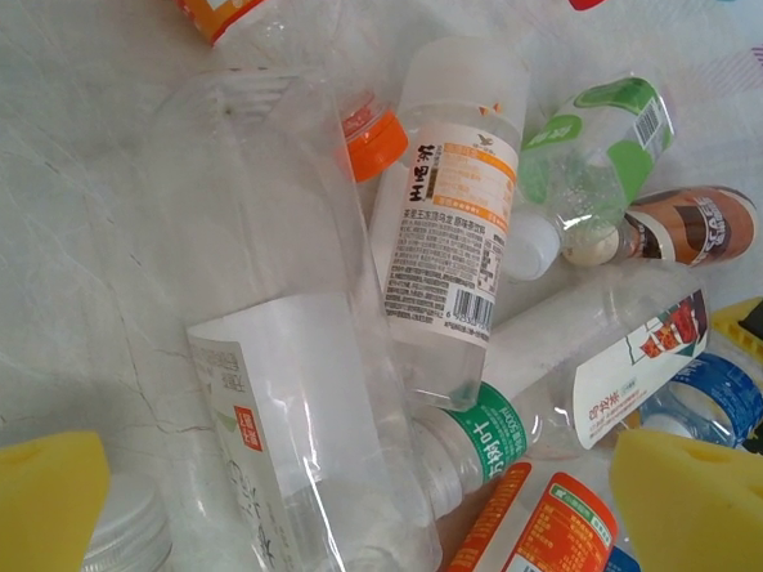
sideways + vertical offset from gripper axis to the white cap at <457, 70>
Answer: Shift 4.3 cm right and 5.3 cm up.
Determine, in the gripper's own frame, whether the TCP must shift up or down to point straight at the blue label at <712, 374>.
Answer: Move the gripper down.
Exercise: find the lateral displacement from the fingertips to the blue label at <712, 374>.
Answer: Best guess: 24.3 cm right.
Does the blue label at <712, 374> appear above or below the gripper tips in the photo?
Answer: In the photo, the blue label at <712, 374> is above the gripper tips.
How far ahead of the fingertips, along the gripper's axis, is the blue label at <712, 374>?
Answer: Something like 20.5 cm.
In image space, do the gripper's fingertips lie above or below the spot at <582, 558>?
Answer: The gripper's fingertips appear above the spot at <582, 558> in the photo.
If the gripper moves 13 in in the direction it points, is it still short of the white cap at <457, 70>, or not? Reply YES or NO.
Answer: NO.
